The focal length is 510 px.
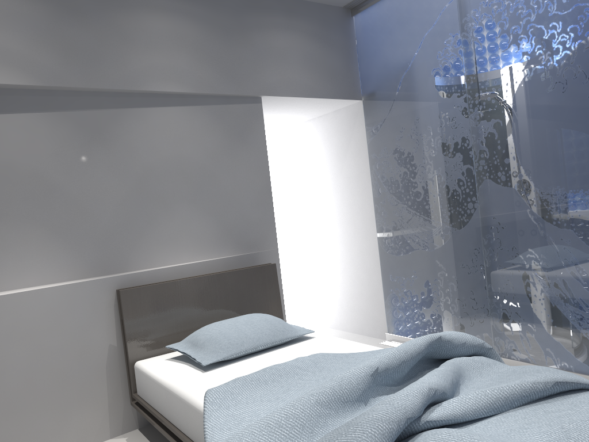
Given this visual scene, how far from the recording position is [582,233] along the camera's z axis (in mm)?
2774

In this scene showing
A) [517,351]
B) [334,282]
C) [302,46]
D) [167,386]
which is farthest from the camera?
[334,282]

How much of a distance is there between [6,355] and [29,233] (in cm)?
66

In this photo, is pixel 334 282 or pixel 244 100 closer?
pixel 244 100

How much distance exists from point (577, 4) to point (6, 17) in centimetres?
303

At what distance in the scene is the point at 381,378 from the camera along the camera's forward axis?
1834 mm

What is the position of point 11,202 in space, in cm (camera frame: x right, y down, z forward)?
(-154, -10, 278)

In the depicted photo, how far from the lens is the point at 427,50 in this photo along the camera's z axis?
11.7ft

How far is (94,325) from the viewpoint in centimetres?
284

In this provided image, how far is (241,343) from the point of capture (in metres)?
2.65

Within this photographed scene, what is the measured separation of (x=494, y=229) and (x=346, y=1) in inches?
83.8

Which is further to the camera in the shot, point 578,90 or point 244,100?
point 244,100

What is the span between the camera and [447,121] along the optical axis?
348cm

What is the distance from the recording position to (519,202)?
3071 mm

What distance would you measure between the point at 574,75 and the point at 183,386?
255 centimetres

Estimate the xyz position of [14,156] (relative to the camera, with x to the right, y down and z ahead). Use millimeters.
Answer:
(-1539, -355, 2800)

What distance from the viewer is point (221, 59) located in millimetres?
3469

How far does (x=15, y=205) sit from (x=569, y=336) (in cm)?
318

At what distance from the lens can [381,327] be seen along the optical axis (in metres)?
4.30

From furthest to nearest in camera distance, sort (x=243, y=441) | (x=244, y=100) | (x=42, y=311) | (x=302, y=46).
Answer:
(x=302, y=46), (x=244, y=100), (x=42, y=311), (x=243, y=441)

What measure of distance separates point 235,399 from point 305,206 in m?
3.23

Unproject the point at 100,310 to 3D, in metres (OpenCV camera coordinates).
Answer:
(-1.09, 0.50, 2.87)

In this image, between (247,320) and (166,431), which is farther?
(247,320)
